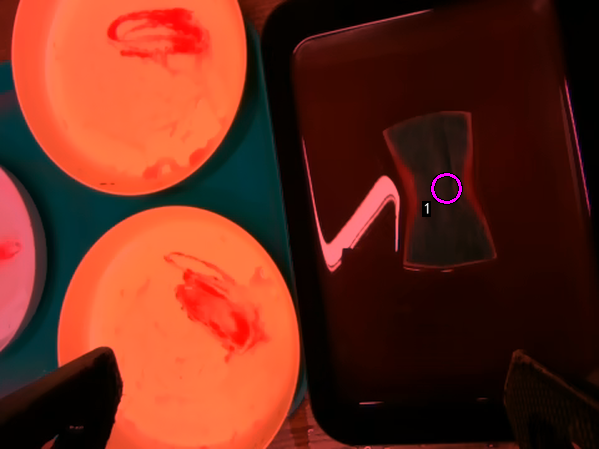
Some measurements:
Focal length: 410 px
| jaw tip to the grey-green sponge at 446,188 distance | 19.3 centimeters |
